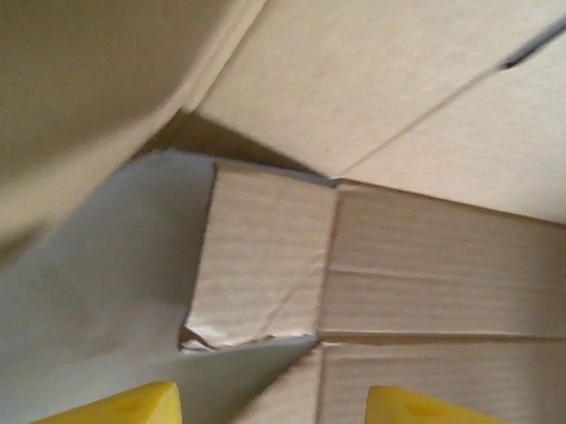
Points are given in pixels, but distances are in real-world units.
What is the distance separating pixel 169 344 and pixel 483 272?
127mm

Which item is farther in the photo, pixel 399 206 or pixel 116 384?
pixel 399 206

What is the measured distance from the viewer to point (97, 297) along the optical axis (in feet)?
0.379

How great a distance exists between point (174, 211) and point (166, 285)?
20mm

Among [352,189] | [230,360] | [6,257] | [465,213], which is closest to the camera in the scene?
[6,257]

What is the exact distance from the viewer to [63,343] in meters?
0.111

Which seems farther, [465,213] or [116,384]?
[465,213]

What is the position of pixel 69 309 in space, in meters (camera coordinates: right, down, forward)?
(-0.052, 0.024, 0.112)

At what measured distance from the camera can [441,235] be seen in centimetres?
17.6

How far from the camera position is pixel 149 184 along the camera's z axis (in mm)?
123

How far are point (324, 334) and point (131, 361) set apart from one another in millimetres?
60

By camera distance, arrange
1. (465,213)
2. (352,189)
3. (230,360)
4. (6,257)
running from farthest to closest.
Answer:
(465,213), (352,189), (230,360), (6,257)

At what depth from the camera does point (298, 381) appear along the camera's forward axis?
0.143 metres

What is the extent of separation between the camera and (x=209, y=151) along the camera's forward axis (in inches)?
5.26

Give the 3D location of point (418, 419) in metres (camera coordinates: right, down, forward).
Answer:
(0.022, 0.034, 0.074)

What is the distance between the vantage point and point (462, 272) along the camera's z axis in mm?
181

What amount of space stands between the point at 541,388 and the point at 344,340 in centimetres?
11.5

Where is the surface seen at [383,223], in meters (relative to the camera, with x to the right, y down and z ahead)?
(0.034, 0.004, 0.161)

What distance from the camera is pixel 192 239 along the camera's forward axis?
129 mm

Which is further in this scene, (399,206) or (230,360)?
(399,206)

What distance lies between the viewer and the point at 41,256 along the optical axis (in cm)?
11.0

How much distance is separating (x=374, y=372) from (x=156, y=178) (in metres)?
0.097

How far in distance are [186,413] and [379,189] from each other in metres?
0.093
